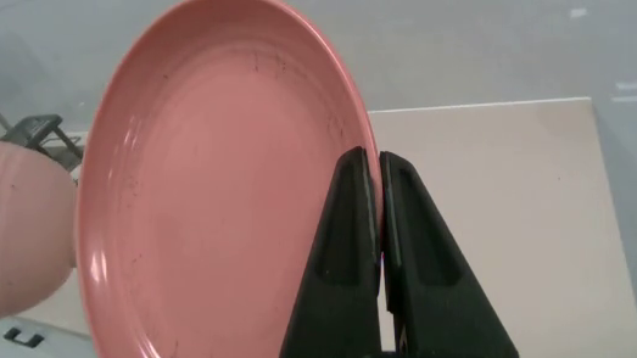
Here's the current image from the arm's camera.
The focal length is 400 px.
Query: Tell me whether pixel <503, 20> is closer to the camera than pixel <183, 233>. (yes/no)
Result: no
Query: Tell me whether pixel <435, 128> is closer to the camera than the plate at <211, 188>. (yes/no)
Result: no
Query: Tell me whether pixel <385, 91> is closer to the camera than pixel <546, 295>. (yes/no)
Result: no
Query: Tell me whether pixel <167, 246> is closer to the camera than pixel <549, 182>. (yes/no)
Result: yes
